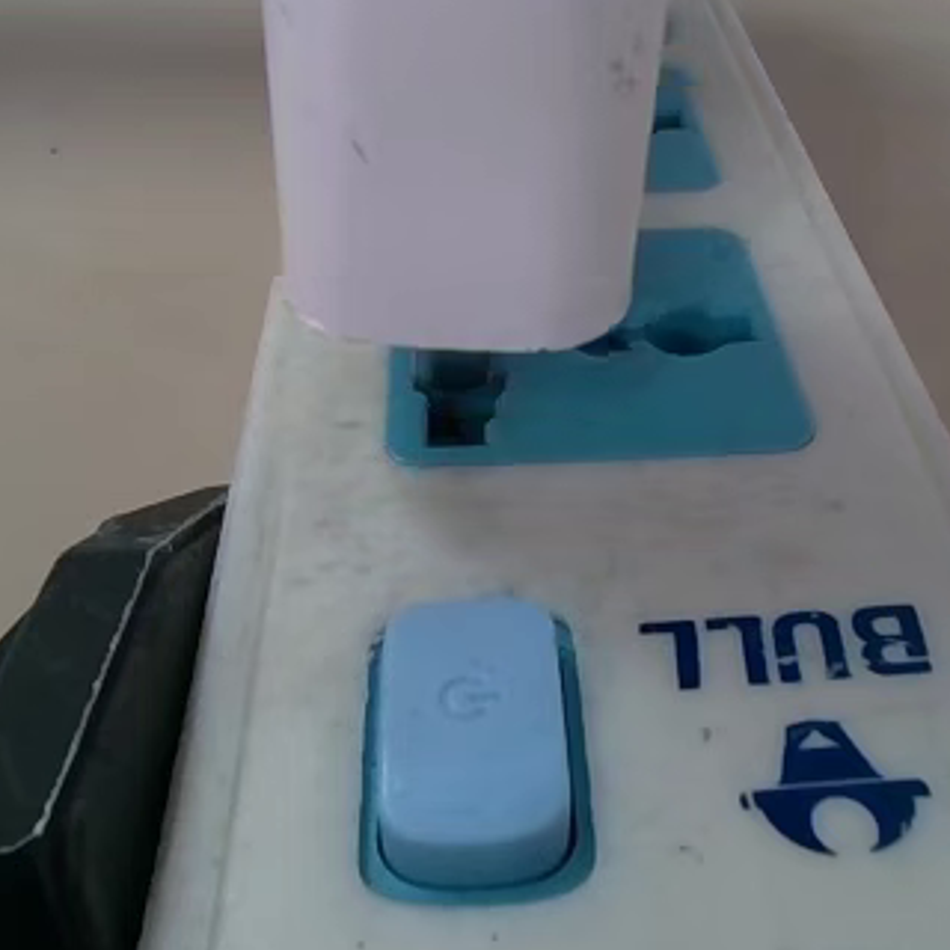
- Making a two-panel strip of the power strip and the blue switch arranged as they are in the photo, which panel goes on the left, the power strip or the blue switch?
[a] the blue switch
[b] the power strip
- [a]
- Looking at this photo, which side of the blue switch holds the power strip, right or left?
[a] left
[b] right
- [b]
